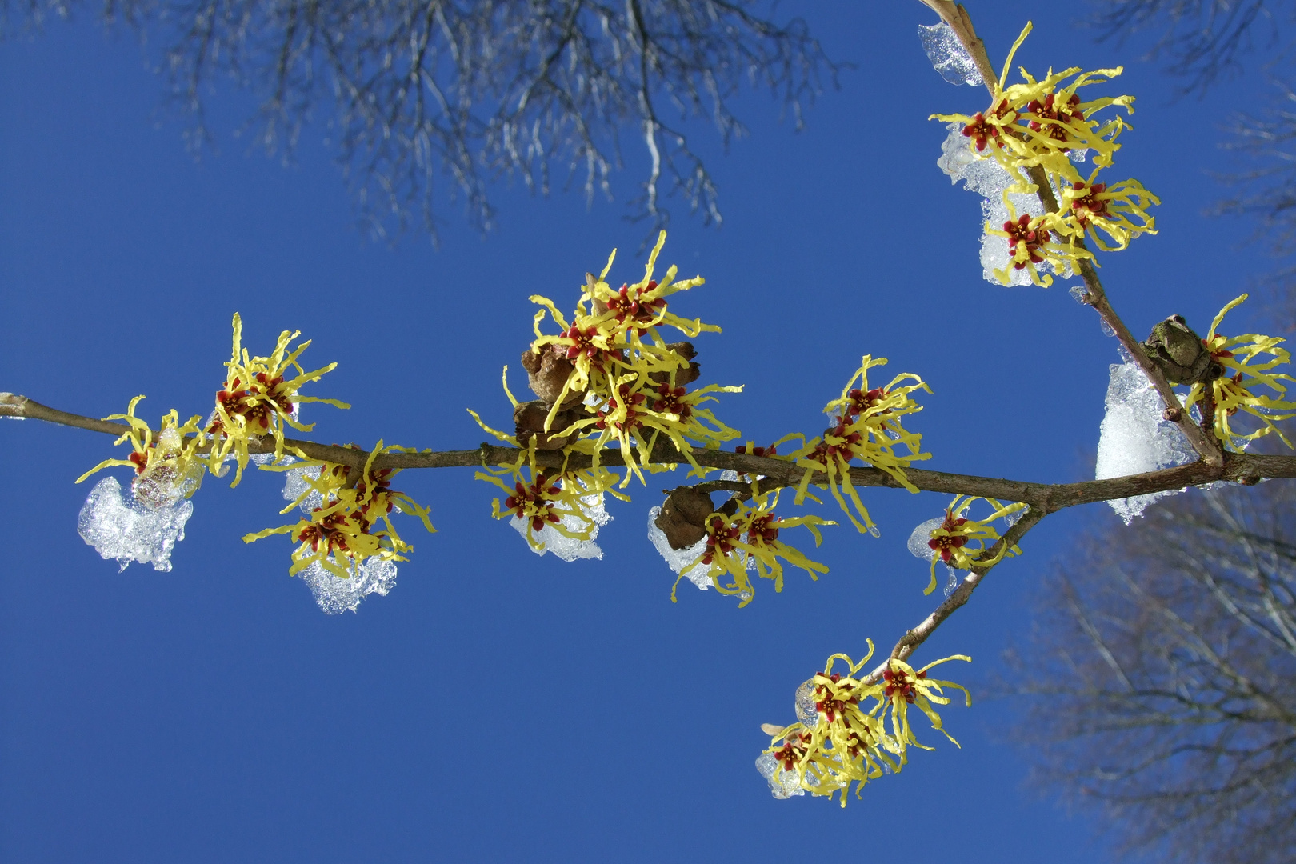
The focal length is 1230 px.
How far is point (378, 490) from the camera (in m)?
0.195
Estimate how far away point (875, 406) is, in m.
0.194
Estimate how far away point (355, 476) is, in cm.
19.2
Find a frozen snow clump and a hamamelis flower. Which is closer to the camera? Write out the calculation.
Frozen snow clump: pixel (1137, 437), depth ≈ 22.9 cm
Hamamelis flower: pixel (614, 333), depth ≈ 17.4 cm
Comparison: 17.4 < 22.9
Closer to the camera: hamamelis flower
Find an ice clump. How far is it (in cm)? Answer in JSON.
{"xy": [990, 202], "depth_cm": 20.0}
